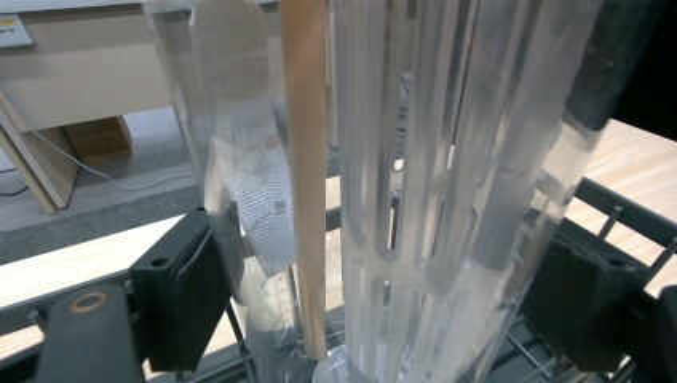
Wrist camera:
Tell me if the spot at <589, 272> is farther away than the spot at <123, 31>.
No.

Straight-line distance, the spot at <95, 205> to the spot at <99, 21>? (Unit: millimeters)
Approximately 676 millimeters.

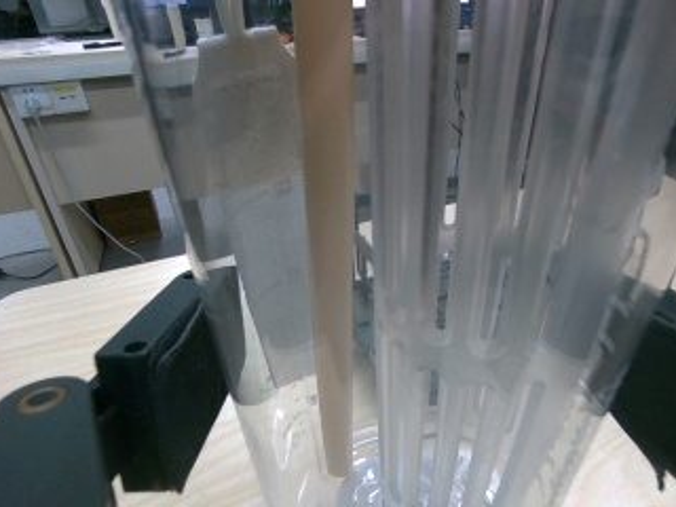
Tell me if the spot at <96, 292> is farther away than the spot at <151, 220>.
No.

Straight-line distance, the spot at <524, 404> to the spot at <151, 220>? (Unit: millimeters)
Approximately 1999 millimeters.

